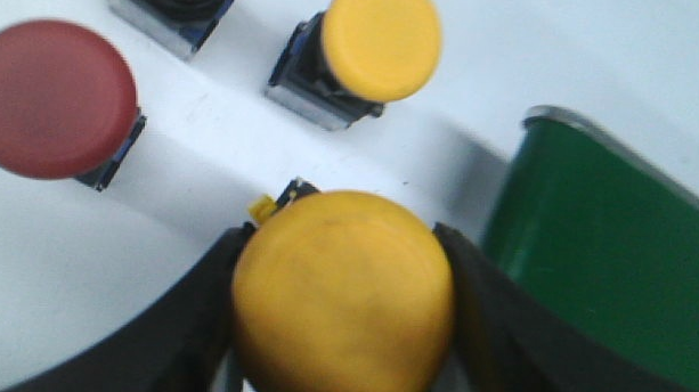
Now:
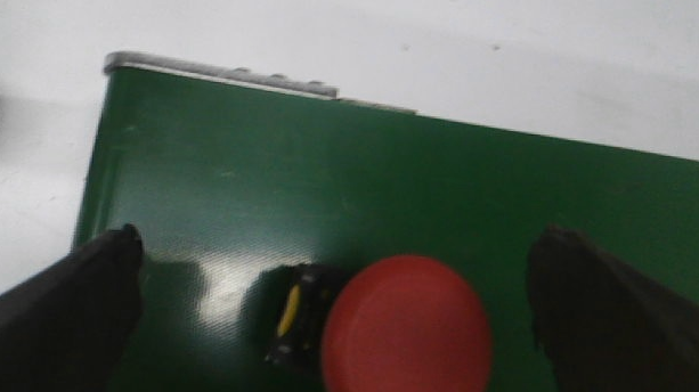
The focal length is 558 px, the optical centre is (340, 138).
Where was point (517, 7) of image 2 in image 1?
out of view
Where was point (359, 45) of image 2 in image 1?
[654, 142]
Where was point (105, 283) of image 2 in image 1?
on the gripper
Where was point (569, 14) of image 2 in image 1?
out of view
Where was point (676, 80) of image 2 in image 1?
out of view
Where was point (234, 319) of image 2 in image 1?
out of view
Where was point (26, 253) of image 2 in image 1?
hidden
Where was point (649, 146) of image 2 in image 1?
out of view
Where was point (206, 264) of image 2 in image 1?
hidden
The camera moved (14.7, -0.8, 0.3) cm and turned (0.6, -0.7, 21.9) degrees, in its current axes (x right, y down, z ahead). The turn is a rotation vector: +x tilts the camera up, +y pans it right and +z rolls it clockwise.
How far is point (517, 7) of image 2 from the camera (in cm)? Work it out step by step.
In image 1: out of view, so can't triangulate
Estimated depth ≈ 32.2 cm
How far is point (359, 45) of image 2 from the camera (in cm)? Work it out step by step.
In image 1: (654, 142)
Lens distortion: small
With the camera's turn undone = (654, 142) rotated by (-0.6, 0.7, -21.9) degrees = (642, 28)
Disparity in x = 642 - 359 = 283 px
Pixels from centre = 642 - 340 = 302 px
Depth = (focal length · move right - pixels from centre · move ahead) / disparity = (558 · 14.7 - 302 · 0.3) / 283 = (8202.6 - 90.6) / 283 = 8112 / 283 = 28.7 cm
